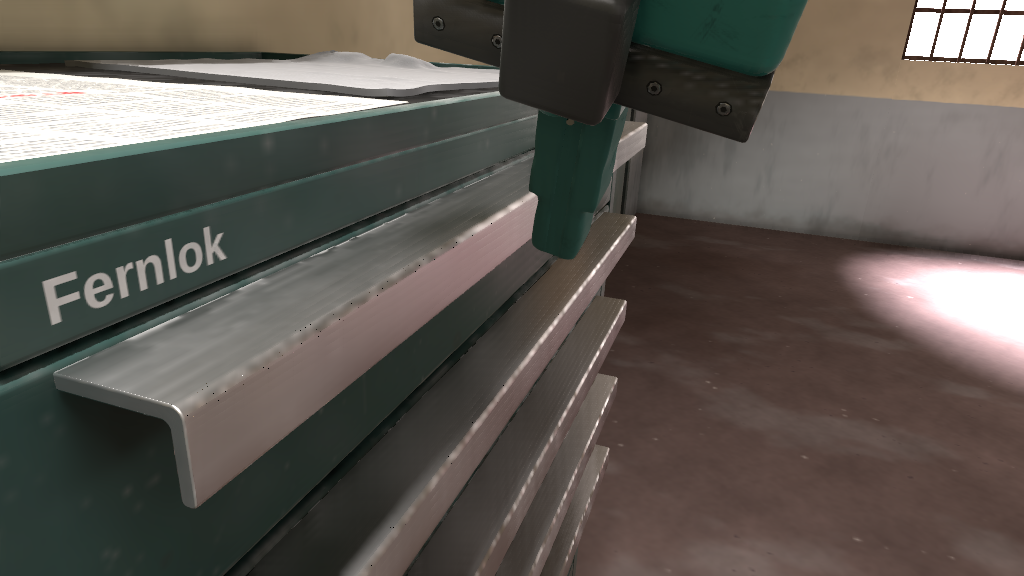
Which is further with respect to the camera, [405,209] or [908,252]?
[908,252]

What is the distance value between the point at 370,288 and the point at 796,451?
5.978 ft

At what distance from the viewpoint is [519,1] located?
167mm

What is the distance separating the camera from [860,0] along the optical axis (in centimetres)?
346.5

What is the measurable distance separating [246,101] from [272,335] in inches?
9.02

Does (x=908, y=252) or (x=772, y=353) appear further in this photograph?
(x=908, y=252)

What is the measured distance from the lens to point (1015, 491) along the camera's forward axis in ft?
5.388

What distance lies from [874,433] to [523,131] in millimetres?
1863

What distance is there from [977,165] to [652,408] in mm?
2808

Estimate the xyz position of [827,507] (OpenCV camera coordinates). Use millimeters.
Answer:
(746, 519, 1550)

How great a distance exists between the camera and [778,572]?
1.348 meters

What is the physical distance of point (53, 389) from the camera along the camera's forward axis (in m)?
0.136

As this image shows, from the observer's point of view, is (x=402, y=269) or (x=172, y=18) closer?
(x=402, y=269)

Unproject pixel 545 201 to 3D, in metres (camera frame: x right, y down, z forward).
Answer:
(0.013, -0.034, 0.256)

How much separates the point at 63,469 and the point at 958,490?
197.8 cm

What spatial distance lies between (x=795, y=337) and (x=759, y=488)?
103.1 centimetres

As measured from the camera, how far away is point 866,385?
7.014 ft

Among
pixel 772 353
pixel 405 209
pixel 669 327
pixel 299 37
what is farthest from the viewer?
pixel 669 327

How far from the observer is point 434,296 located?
0.227 metres

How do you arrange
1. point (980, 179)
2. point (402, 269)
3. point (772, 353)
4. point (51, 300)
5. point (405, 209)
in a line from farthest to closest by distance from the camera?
point (980, 179)
point (772, 353)
point (405, 209)
point (402, 269)
point (51, 300)

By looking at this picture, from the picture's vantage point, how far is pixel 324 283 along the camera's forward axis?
0.191 m

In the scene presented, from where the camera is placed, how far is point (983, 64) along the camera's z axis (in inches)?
132.87

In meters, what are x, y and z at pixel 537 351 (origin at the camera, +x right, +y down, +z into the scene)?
(0.015, 0.036, 0.375)
